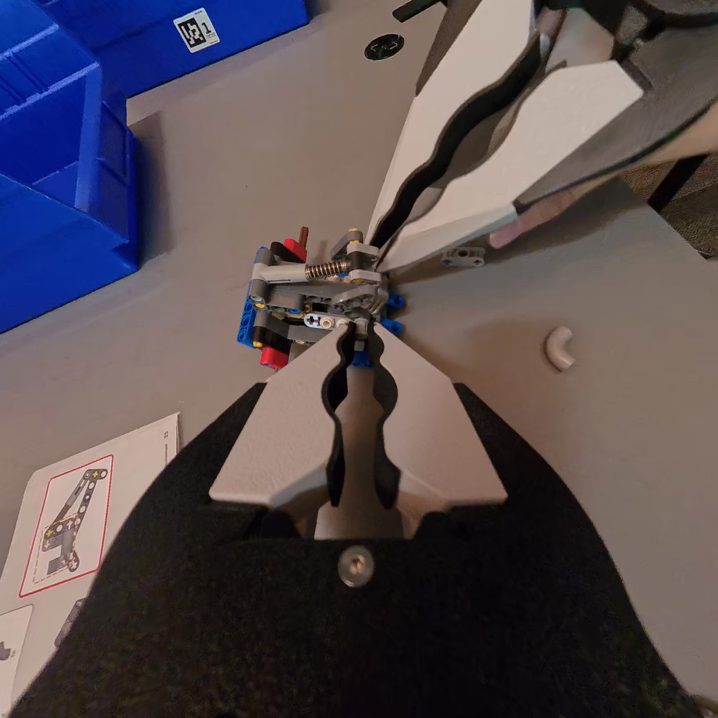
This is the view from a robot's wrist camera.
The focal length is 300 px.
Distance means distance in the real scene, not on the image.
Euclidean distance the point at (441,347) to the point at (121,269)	23.8 centimeters
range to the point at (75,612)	14.2 centimeters
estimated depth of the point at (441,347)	15.8 centimeters
